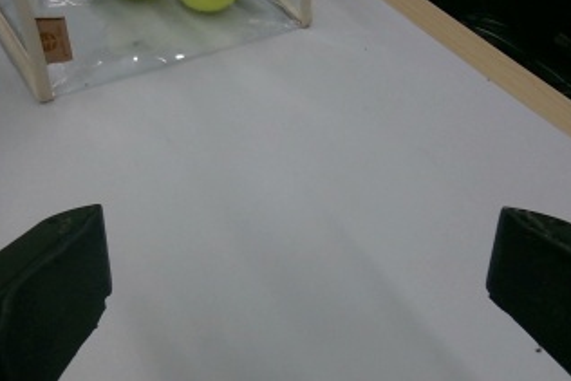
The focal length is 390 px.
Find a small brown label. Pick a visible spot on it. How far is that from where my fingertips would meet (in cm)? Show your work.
Where the fingertips would meet: pixel (296, 217), depth ≈ 11.2 cm
Small brown label: pixel (49, 38), depth ≈ 25.2 cm
Forward = object depth - fingertip depth = 25.2 - 11.2 = 14.0 cm
Right of the fingertips ≈ -14.8 cm
Down from the fingertips ≈ -10.7 cm
Distance = √(forward² + right² + down²) = √(14.0² + (-14.8)² + (-10.7)²) = 23.0 cm
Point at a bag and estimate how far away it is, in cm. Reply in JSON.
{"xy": [152, 33], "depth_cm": 34.1}
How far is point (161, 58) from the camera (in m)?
0.323
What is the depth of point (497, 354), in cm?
21.9
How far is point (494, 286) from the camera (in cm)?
8.7
